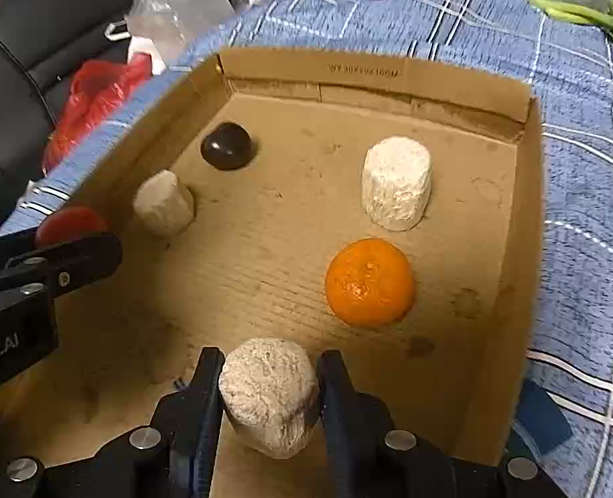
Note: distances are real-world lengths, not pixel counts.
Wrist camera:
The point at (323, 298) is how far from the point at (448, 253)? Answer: Approximately 2.3 in.
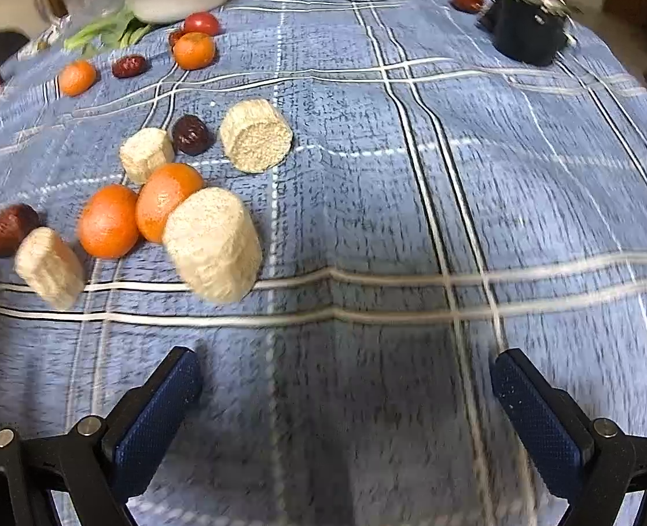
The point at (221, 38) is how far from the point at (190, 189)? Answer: Approximately 8.0 in.
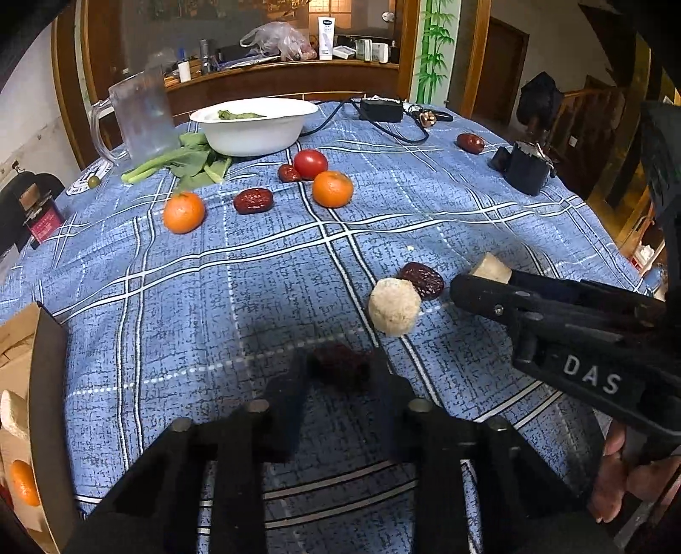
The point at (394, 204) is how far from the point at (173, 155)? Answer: Approximately 10.8 in.
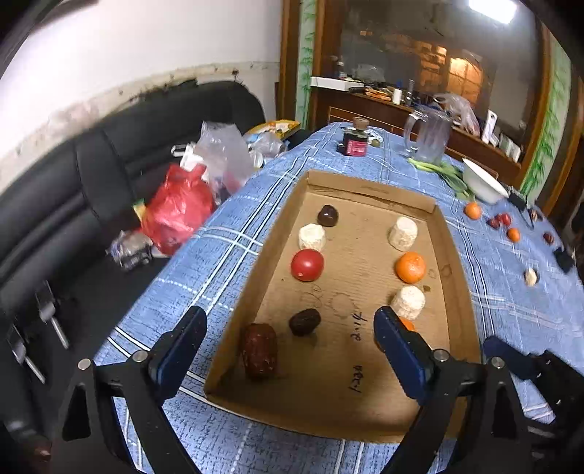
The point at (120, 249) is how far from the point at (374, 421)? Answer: Approximately 32.8 in.
